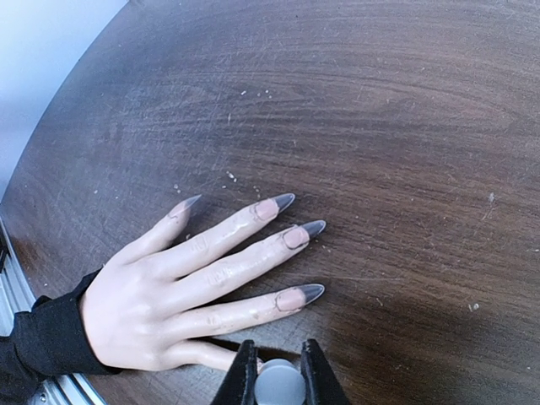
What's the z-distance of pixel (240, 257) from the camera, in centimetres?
14 cm
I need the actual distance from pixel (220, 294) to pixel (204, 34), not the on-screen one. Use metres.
0.29 m
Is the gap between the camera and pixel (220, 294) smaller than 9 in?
yes
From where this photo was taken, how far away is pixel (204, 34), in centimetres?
29 cm
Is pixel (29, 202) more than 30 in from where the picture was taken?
no
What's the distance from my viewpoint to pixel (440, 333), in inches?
4 in
